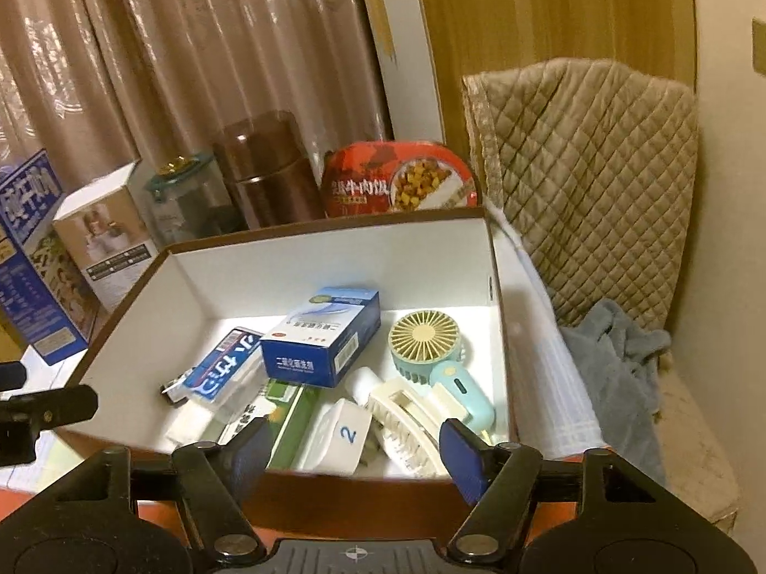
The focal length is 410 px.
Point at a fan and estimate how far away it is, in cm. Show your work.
Position in the image: (425, 338)
Opposite edges: (394, 364), (454, 320)
Apparent size = sqrt((454 - 394)**2 + (364 - 320)**2) = 74 px
Actual size ~ 6.6 cm
Depth = focal length * actual size / apparent size = 410 * 6.6 / 74 = 36.6 cm
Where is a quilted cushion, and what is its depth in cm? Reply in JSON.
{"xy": [584, 149], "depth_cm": 48.3}
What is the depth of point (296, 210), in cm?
49.7
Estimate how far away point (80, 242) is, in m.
0.482
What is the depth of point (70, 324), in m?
0.492
